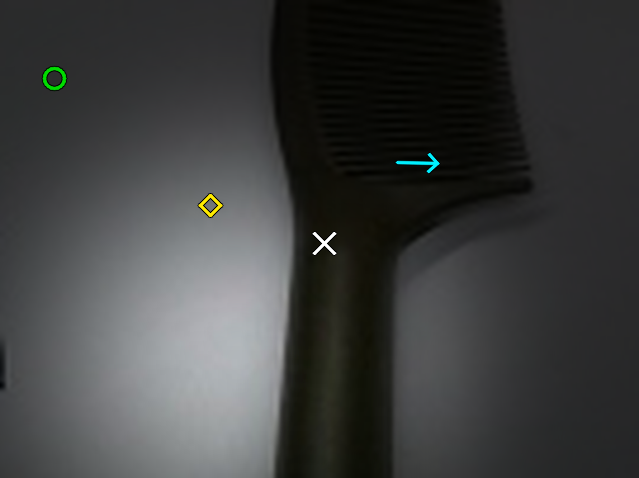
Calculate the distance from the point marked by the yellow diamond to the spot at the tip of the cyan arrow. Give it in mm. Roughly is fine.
48
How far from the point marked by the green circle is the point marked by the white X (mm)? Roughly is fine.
97
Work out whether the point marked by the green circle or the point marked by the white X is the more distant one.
point marked by the green circle
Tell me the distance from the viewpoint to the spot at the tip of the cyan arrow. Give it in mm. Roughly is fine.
197
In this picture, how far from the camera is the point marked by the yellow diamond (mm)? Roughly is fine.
213
